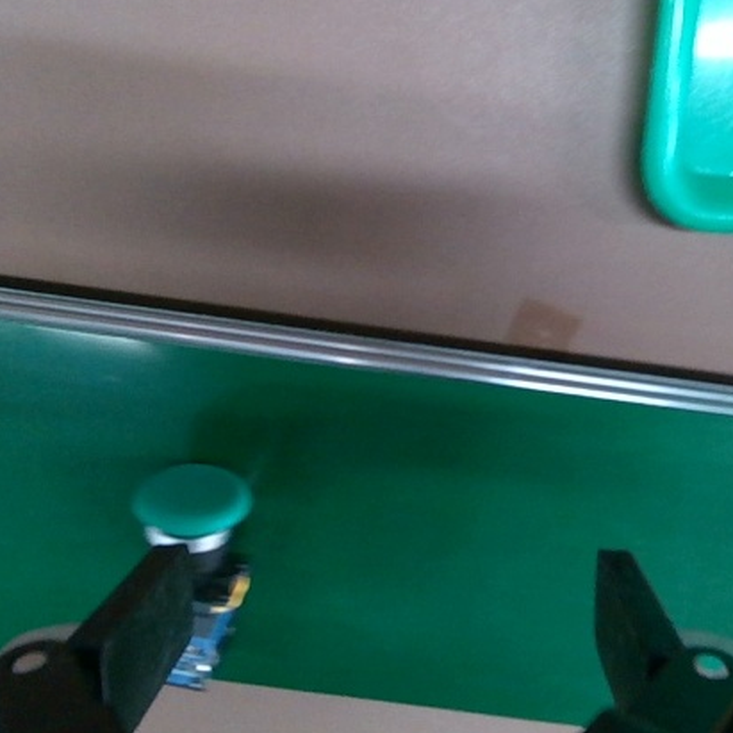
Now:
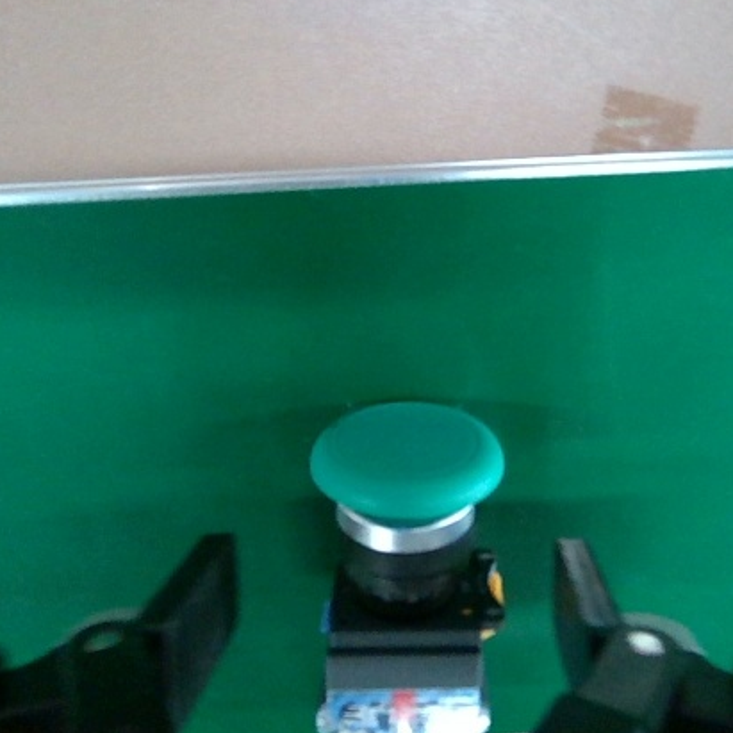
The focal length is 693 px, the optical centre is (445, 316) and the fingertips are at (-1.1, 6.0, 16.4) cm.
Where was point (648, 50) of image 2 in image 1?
[553, 280]
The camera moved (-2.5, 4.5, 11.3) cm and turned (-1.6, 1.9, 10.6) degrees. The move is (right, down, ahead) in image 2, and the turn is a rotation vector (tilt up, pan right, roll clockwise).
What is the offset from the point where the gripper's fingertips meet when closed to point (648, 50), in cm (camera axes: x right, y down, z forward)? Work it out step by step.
In image 1: (553, 280)
Lens distortion: small
Without the rotation = (553, 280) rotated by (1.6, -1.9, -10.6) degrees = (520, 244)
Parallax in y = 244 − 50 = 194 px
Pixels from centre = 244 − 316 = -72 px
Depth = (focal length × move down − pixels from centre × move ahead) / parallax = (693 × 4.5 − (-72) × 11.3) / 194 = (3118.5 − (-813.6)) / 194 = 3932.1 / 194 = 20.3 cm
Right of the camera = (x − centre x) × depth / focal length = (648 − 445) × 20.3 / 693 = 5.9 cm
Down from the camera = (y − centre y) × depth / focal length = (50 − 316) × 20.3 / 693 = -7.8 cm
From the fingertips = (right, down, depth) − fingertips = (5.9, -7.8, 20.3) − (-1.1, 6.0, 16.4) = (7.0, -13.8, 3.9) cm
Would closing now pinch that exact spot? no
